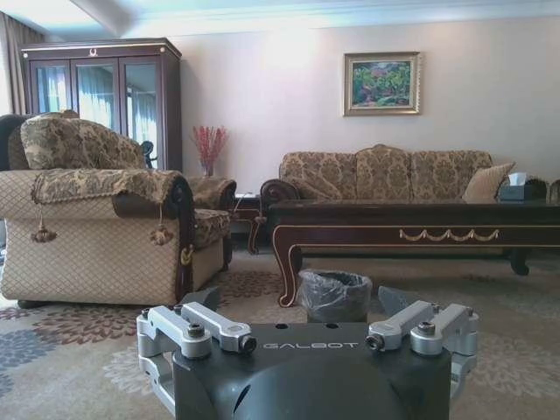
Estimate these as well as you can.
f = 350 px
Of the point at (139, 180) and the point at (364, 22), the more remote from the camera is the point at (364, 22).
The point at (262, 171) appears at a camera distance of 12 feet.
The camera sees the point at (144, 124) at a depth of 11 feet.
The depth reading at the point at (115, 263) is 5 feet.
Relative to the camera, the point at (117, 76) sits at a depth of 11 feet.
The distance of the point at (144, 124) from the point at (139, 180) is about 8 feet.
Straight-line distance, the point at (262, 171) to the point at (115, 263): 8 feet.
